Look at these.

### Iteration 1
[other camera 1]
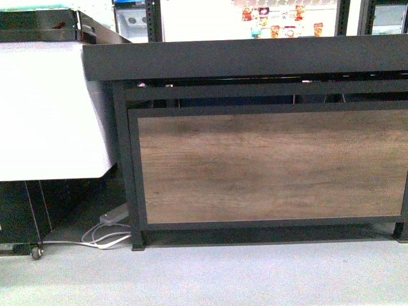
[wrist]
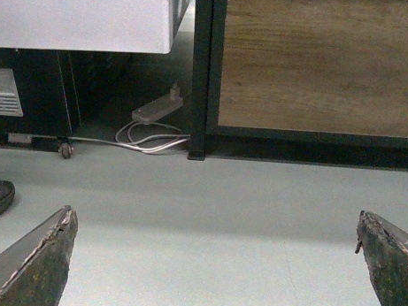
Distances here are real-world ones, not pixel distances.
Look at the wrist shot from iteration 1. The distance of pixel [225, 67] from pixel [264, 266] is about 49.5 centimeters.

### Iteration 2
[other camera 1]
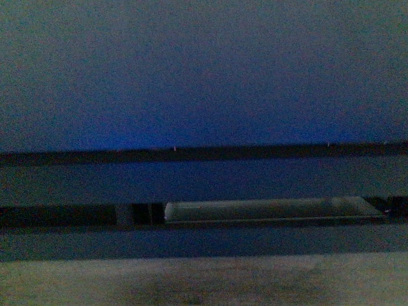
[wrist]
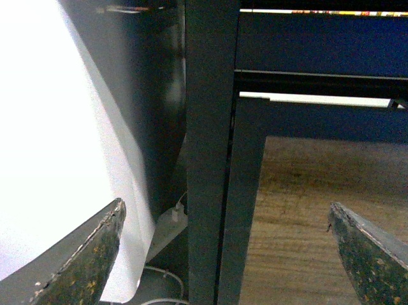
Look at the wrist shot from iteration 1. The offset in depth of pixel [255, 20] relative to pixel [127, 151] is -22.2 centimeters.
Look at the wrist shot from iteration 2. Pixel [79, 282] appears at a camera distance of 7.1 centimeters.
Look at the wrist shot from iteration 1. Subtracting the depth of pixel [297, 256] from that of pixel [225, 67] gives 12.9 centimeters.
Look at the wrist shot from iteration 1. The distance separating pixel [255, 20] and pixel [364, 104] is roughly 37.7 centimeters.
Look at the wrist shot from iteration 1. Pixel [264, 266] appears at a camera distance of 76.4 centimeters.
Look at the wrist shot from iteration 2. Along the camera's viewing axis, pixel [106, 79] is 22.6 centimeters out.
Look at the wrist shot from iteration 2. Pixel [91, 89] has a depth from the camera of 20.1 centimeters.
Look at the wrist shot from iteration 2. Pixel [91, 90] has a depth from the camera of 20.2 centimeters.
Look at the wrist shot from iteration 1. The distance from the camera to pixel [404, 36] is 86.6 centimeters.
